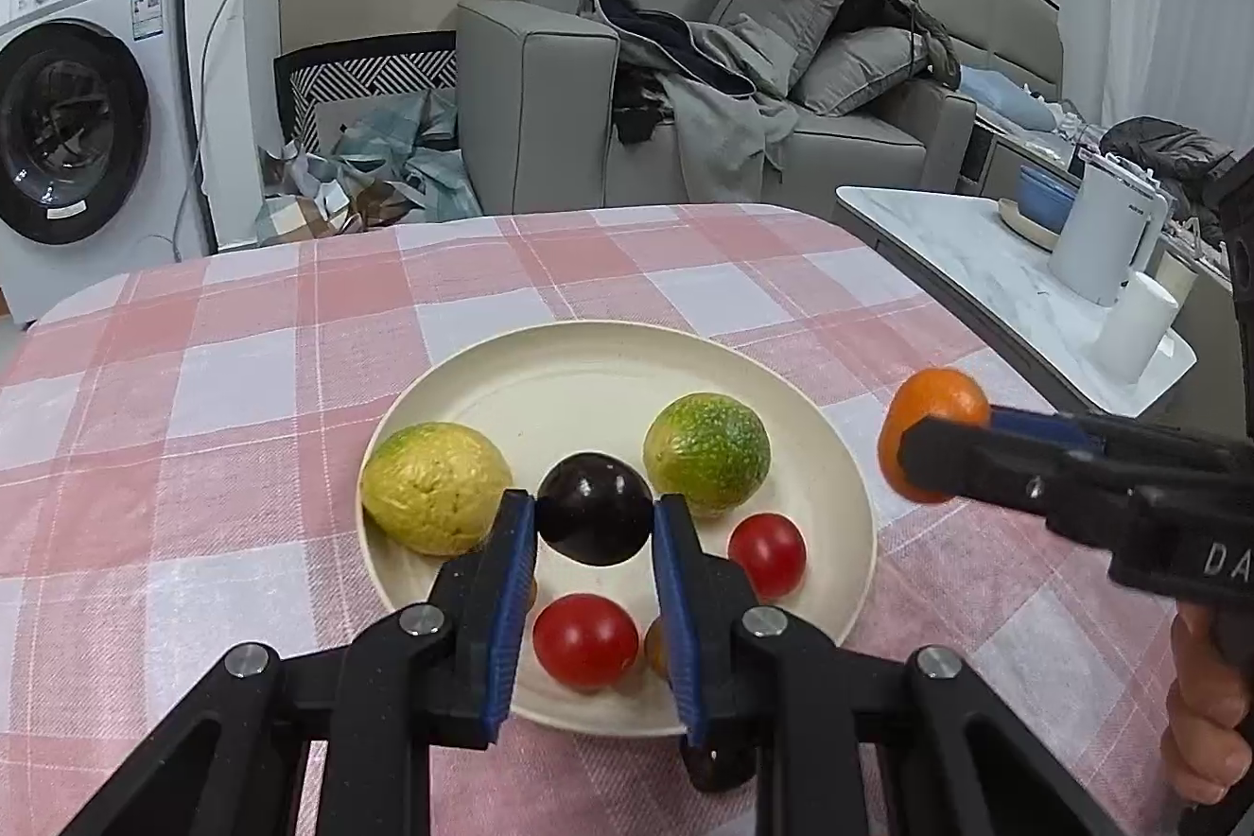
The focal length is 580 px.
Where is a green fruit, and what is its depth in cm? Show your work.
Position in the image: (705, 445)
Edge pixels: (655, 418), (760, 485)
Apparent span = √((760 - 655)² + (485 - 418)²) = 125 px
Actual span ≈ 4.6 cm
Depth = focal length × actual span / apparent span = 580 × 4.6 / 125 = 21.3 cm
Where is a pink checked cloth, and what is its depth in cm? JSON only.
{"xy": [148, 501], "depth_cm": 19.6}
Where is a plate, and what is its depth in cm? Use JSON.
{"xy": [569, 386], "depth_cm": 27.5}
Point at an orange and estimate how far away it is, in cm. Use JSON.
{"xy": [937, 391], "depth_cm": 13.8}
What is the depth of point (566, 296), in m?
0.352
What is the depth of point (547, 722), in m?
0.133
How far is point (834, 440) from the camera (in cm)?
23.4
